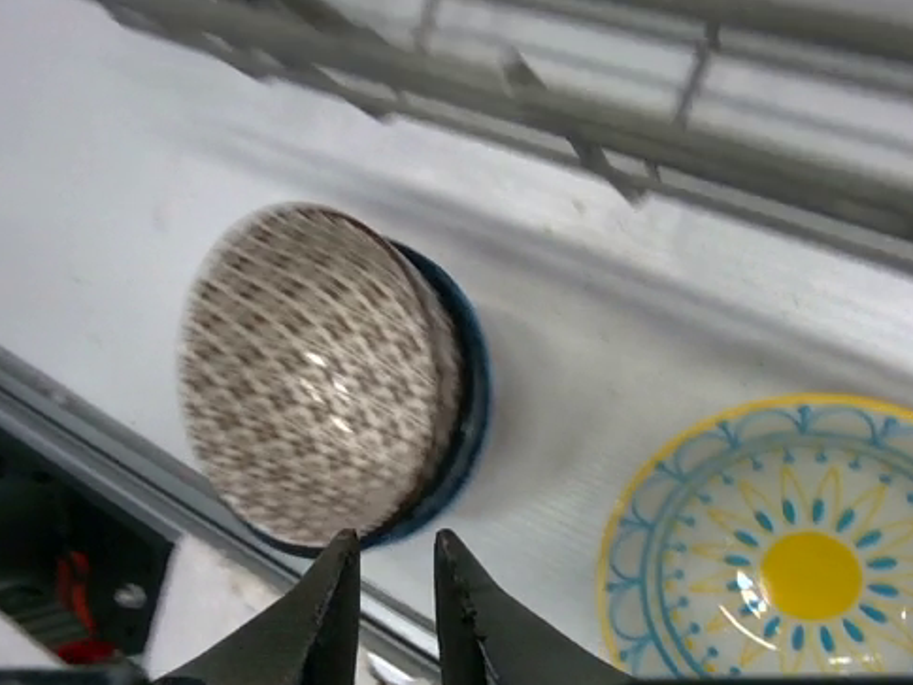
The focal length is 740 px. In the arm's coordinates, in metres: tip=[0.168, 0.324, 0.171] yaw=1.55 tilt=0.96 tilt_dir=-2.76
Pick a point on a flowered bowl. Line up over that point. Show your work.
Flowered bowl: at (808, 533)
Spot straight below the gripper: (608, 478)
Offset right in the picture ≈ 0.070 m
Offset up in the picture ≈ -0.016 m
Picture right, in the arm's axes = (cos(yaw), sin(yaw)) = (cos(1.55), sin(1.55)) = (0.021, 1.000)
Picture up, in the arm's axes = (-sin(yaw), cos(yaw)) = (-1.000, 0.021)
Move = offset right * picture right + offset up * picture up = 0.070 * (0.021, 1.000) + (-0.016) * (-1.000, 0.021) = (0.017, 0.070) m
Target = tip + move = (0.168, 0.324) + (0.017, 0.070) = (0.185, 0.394) m
Length of the move = sqrt(0.017^2 + 0.070^2) = 0.072 m
Lined up already (within 0.02 m)? 0.072 >= 0.02, so no
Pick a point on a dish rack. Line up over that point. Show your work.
Dish rack: at (757, 117)
Spot straight below the gripper: (608, 478)
Offset right in the picture ≈ 0.053 m
Offset up in the picture ≈ 0.128 m
Picture right, in the arm's axes = (cos(yaw), sin(yaw)) = (cos(1.55), sin(1.55)) = (0.021, 1.000)
Picture up, in the arm's axes = (-sin(yaw), cos(yaw)) = (-1.000, 0.021)
Move = offset right * picture right + offset up * picture up = 0.053 * (0.021, 1.000) + 0.128 * (-1.000, 0.021) = (-0.127, 0.056) m
Target = tip + move = (0.168, 0.324) + (-0.127, 0.056) = (0.041, 0.380) m
Length of the move = sqrt((-0.127)^2 + 0.056^2) = 0.139 m
Lined up already (within 0.02 m)? 0.139 >= 0.02, so no
